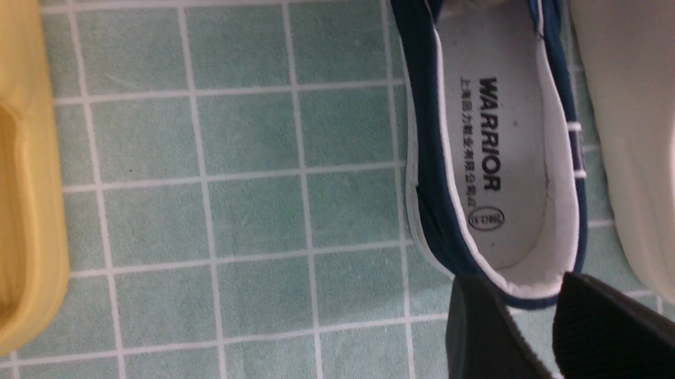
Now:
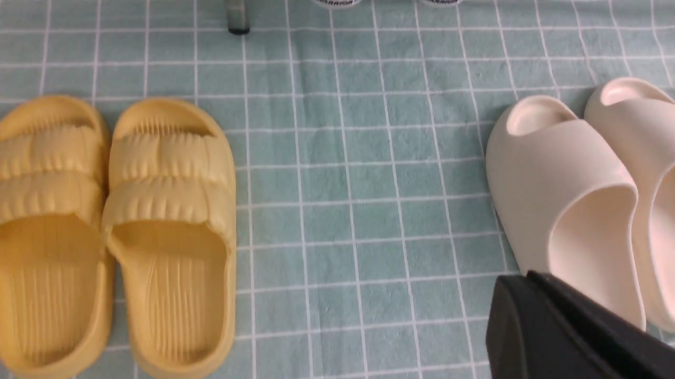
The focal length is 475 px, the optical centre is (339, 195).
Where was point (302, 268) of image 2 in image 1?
[197, 146]
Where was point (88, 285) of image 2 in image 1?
out of view
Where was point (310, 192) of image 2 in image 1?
out of view
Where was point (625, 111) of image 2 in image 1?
out of view
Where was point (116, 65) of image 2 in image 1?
out of view
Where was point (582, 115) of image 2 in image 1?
out of view
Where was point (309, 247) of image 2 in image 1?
[209, 104]
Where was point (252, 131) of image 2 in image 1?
out of view
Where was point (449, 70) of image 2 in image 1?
out of view
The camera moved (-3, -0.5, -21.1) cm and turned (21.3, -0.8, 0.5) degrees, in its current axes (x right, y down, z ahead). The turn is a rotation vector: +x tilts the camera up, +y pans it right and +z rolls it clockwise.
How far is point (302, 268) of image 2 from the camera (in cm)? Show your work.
Same point in image 1: (197, 146)
Lens distortion: small
With the camera's turn undone = (197, 146) rotated by (-21.3, 0.8, -0.5) degrees = (200, 327)
Parallax in x = 200 − 302 = -102 px
Pixels from centre = 200 − 339 = -139 px
Depth = (focal length × move right − pixels from centre × move ahead) / parallax = (475 × (-3) − (-139) × (-21.1)) / (-102) = (-1425 − 2932.9) / (-102) = -4357.9 / (-102) = 42.7 cm
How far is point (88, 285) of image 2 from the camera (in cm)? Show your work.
Same point in image 1: out of view, so can't triangulate
Estimated depth ≈ 39.4 cm
